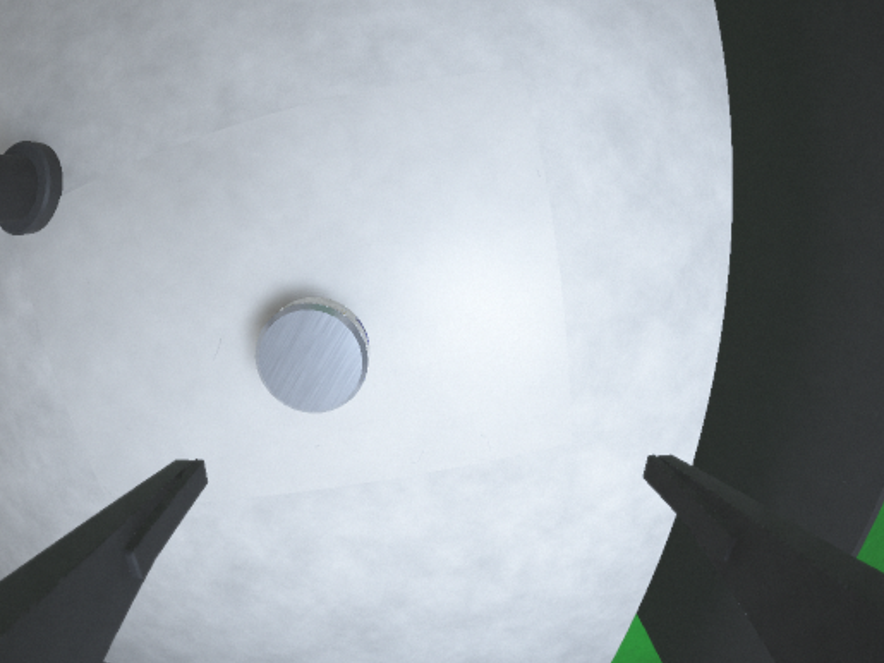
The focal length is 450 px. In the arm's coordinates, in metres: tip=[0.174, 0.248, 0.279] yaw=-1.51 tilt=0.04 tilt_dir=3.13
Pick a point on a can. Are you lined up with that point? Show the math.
Can: at (313, 354)
Where the gripper would land: (404, 292)
Error right in the image ≈ -0.066 m
Error up in the image ≈ -0.039 m
Image right, in the arm's axes = (cos(yaw), sin(yaw)) = (cos(-1.51), sin(-1.51)) = (0.061, -0.998)
Image up, in the arm's axes = (-sin(yaw), cos(yaw)) = (0.998, 0.061)
Move = error right × image right + error up × image up = -0.066 × (0.061, -0.998) + (-0.039) × (0.998, 0.061) = (-0.043, 0.063) m
Goal = tip + move = (0.174, 0.248) + (-0.043, 0.063) = (0.131, 0.311) m
Distance to move = √((-0.043)² + 0.063²) = 0.076 m
Lined up (within 0.02 m)? 0.076 ≥ 0.02, so no
